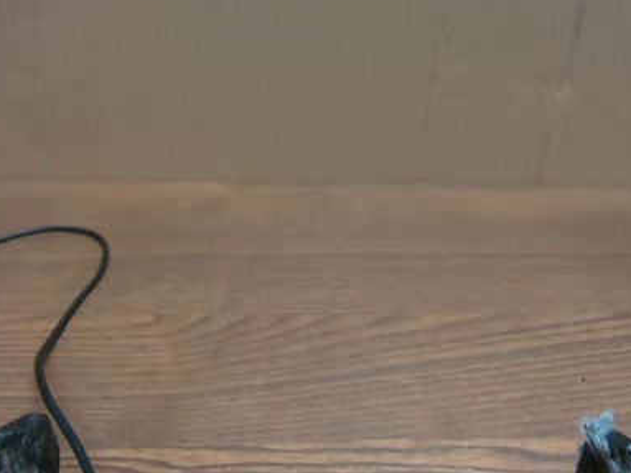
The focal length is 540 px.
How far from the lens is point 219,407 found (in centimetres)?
31.7

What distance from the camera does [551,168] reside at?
24.68 inches

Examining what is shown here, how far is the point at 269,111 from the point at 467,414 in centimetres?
38.7

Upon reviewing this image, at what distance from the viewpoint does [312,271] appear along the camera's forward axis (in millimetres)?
456

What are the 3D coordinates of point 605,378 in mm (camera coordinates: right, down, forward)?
(193, 94, 347)

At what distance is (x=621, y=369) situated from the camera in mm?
354

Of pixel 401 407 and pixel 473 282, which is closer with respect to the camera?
pixel 401 407

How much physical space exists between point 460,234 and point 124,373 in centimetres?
33.1

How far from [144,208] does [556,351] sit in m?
0.406

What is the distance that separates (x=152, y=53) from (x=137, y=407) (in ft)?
1.243

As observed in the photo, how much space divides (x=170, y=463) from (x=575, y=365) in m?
0.269

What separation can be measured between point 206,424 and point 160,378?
0.169 ft

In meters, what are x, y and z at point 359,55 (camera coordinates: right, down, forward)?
(0.047, -0.188, 0.562)

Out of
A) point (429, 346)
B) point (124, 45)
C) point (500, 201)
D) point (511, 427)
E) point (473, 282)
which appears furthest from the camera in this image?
point (500, 201)

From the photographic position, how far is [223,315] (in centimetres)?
39.8

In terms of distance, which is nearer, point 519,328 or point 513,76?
point 519,328

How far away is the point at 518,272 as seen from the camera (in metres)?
0.461

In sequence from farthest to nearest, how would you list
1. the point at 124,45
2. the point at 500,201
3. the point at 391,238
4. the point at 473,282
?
the point at 500,201 → the point at 124,45 → the point at 391,238 → the point at 473,282

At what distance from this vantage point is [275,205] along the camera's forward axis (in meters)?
0.570

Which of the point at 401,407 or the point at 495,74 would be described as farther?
the point at 495,74

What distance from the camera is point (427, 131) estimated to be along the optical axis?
60.2 centimetres

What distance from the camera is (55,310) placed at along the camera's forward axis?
15.69 inches

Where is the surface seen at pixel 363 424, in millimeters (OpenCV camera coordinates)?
(28, 110, 309)
